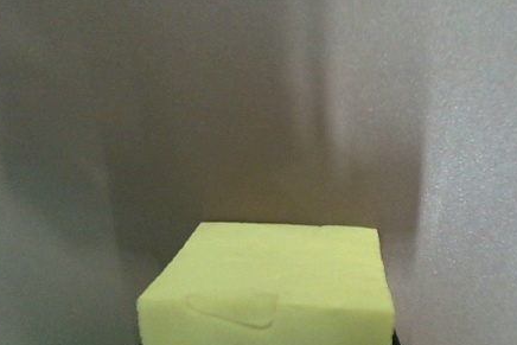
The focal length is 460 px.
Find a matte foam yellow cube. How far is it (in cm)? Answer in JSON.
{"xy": [266, 323], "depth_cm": 10.6}
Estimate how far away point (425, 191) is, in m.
0.16
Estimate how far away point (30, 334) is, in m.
0.19
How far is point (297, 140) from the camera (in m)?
0.15
